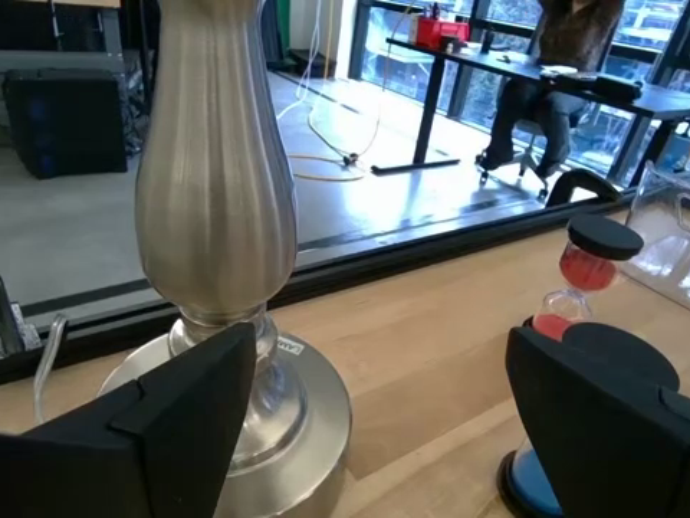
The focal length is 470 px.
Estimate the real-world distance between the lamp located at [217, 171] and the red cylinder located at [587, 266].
~10.1 inches
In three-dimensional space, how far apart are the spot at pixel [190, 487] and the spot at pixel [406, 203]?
~103.3 inches
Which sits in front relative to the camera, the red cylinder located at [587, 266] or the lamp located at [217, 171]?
the lamp
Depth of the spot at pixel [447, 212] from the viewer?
~103.5 inches
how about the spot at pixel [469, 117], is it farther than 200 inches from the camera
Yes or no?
no
